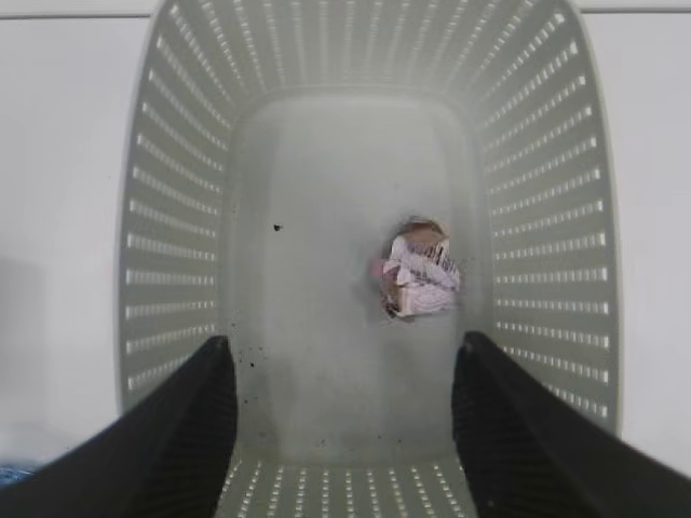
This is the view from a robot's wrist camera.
Question: Determine whether pixel (329,187) or pixel (191,140) is closer to the camera.
Answer: pixel (191,140)

Question: Pixel (43,162) and pixel (8,63): distance? Measure in mm. Number only.
Answer: 54

Question: Depth check: which is nearer the camera, pixel (594,128) or the crumpled paper ball at pixel (420,271)?
Answer: pixel (594,128)

Question: What depth does the camera see pixel (43,162) at? Measure in mm. Number only.
Answer: 260

Question: For my depth test, please say which of pixel (533,54) and pixel (8,63) is the farther object.
Answer: pixel (8,63)

